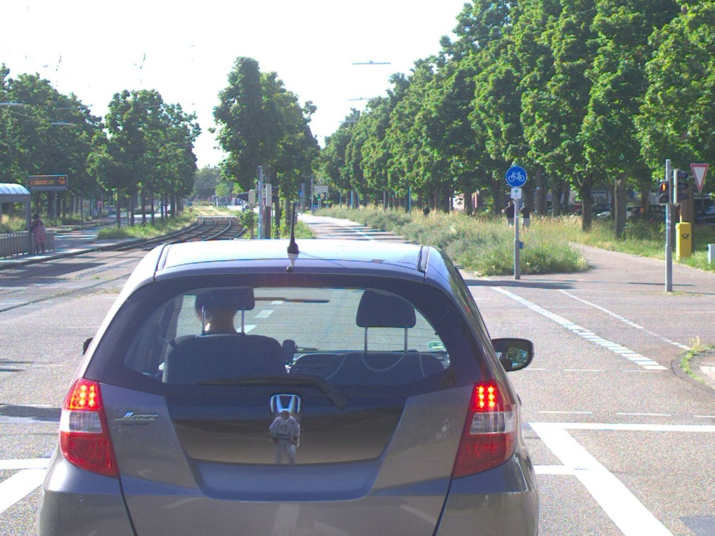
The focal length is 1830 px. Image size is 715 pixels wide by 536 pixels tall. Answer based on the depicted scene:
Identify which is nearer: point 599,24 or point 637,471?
point 637,471

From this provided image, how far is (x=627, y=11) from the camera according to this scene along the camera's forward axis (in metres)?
66.9

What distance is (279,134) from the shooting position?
56682 mm

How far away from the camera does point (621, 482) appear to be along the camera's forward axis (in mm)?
11744

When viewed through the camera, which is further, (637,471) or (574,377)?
(574,377)

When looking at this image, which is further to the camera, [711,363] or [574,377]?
[711,363]

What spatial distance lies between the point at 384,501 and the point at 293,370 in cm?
174

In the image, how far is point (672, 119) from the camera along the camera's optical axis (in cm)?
5516

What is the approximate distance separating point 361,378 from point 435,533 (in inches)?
59.2

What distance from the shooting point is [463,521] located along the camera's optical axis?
5734 mm

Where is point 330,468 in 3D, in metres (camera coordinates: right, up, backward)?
(-0.08, -0.63, -5.74)

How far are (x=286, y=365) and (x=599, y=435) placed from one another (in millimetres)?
7598

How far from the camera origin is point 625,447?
1372 centimetres

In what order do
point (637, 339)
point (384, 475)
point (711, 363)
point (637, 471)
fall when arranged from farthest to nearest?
point (637, 339), point (711, 363), point (637, 471), point (384, 475)

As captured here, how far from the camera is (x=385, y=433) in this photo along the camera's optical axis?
577cm

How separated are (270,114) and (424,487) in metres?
51.0

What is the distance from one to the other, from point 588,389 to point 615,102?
48.0 metres

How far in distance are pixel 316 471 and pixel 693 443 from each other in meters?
8.92

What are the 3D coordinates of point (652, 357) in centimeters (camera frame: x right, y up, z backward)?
(388, -117, -2392)

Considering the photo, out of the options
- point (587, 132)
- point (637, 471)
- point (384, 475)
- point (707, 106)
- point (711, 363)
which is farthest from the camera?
point (587, 132)

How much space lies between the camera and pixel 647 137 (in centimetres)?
6631

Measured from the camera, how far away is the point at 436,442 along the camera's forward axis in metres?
5.74

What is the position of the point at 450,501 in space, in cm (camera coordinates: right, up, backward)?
(29, -73, -572)
